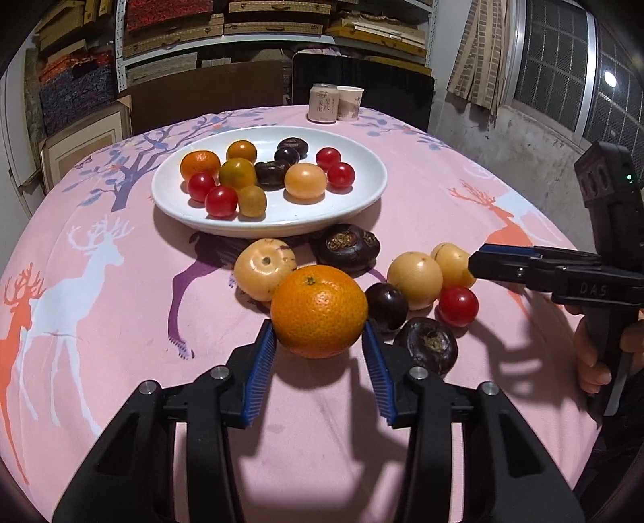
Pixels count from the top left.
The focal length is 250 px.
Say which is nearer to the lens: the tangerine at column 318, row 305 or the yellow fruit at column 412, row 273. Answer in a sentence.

The tangerine is nearer.

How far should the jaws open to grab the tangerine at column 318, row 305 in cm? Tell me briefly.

Around 4.4 centimetres across.

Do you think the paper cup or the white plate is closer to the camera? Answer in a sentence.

The closer one is the white plate.

